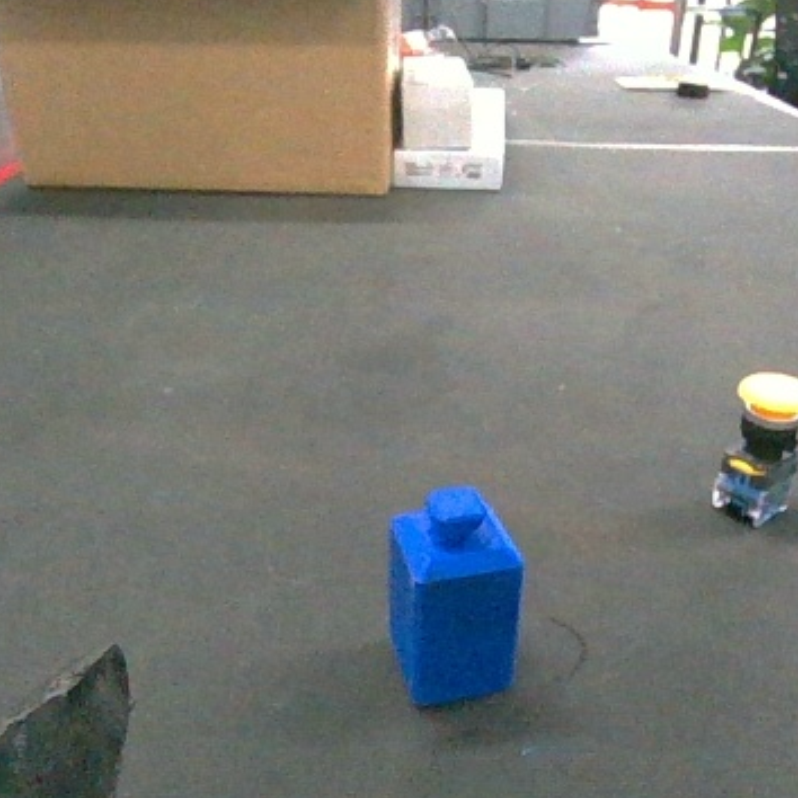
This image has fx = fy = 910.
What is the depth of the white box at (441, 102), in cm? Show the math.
Physical span ≈ 8.3 cm
Opposite edges: (402, 102), (470, 102)
Span in the image = 470 - 402 = 68 px
Depth = focal length × physical span / span in the image = 910 × 8.3 / 68 = 111.1 cm
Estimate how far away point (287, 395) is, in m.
0.649
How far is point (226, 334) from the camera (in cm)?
74.4
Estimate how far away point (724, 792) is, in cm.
35.3
